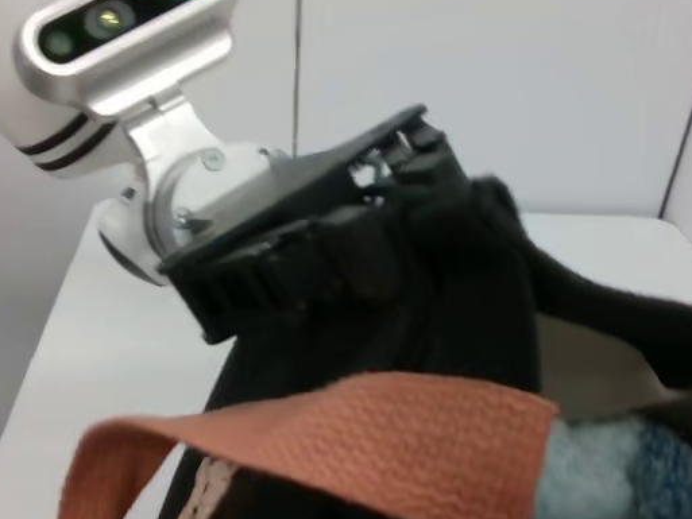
For point (278, 140) versus point (49, 376), closer to the camera is point (49, 376).
For point (217, 15) versus point (84, 422), closer to the camera is point (217, 15).
For point (85, 344) versus point (228, 100), closer to the camera is point (85, 344).
